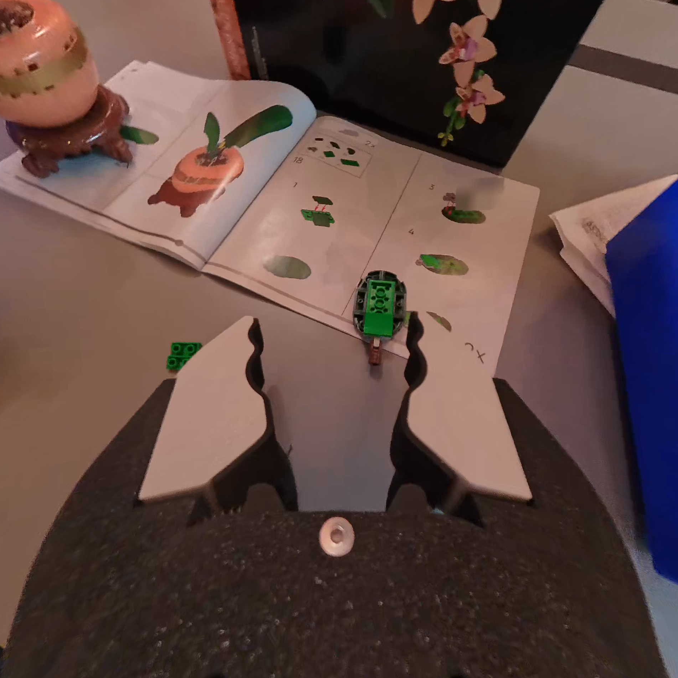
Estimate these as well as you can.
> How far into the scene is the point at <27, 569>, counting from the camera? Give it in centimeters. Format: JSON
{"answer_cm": 13.0}
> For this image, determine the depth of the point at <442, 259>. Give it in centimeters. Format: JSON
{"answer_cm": 19.8}
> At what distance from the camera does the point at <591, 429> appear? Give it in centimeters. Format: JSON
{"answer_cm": 15.7}
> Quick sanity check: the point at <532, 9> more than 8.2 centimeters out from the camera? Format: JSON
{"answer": true}
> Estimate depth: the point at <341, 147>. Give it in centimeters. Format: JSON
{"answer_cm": 23.3}
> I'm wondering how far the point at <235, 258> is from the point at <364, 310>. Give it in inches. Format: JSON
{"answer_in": 3.7}
